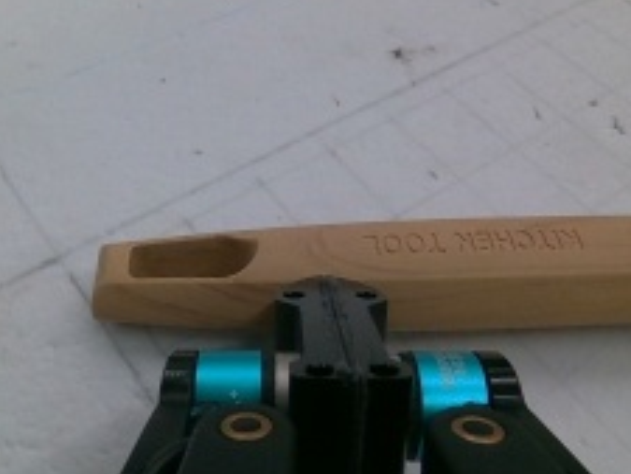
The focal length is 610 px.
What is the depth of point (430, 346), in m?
0.108
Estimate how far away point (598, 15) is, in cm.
18.0
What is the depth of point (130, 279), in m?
0.111
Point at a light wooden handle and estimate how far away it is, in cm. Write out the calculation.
Position in the image: (590, 270)
Opposite edges: (434, 223), (437, 329)
Size in pixels = sqrt((437 - 434)**2 + (329 - 223)**2) = 106 px
Physical size ~ 2.0 cm
Depth = focal length * physical size / size in pixels = 610 * 2.0 / 106 = 11.5 cm
